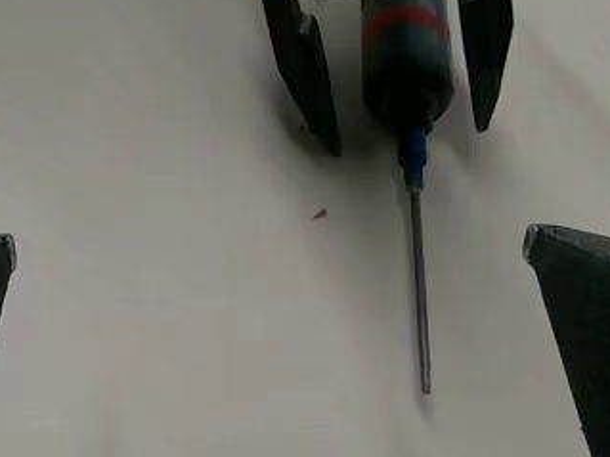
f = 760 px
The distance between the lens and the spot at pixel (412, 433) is 9.3 inches.
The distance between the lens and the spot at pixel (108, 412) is 8.6 inches.
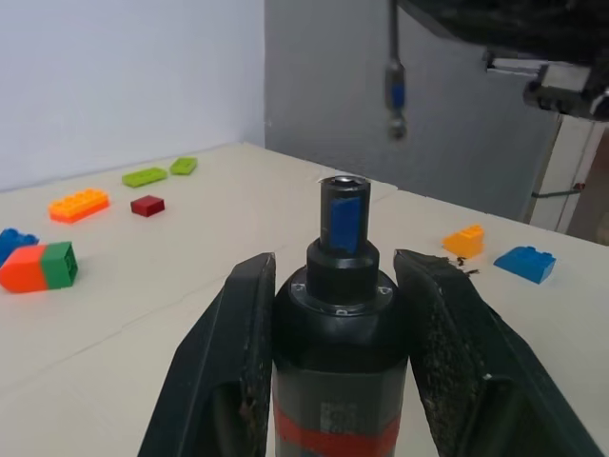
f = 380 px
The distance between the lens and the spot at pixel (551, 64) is 4.4 inches.
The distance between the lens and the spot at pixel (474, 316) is 2.6 inches.
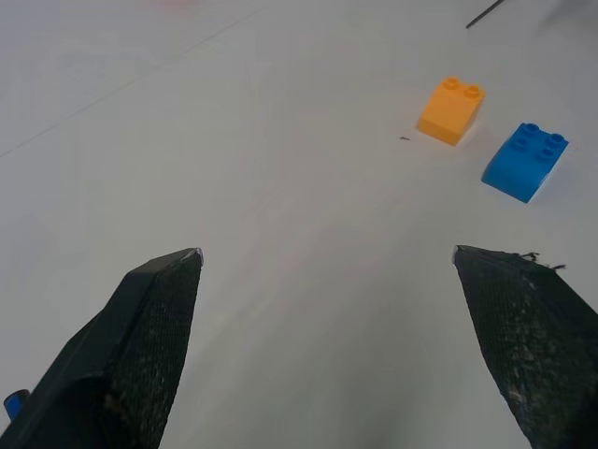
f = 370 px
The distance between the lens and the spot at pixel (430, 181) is 9.4 inches.
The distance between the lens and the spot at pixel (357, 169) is 9.7 inches.
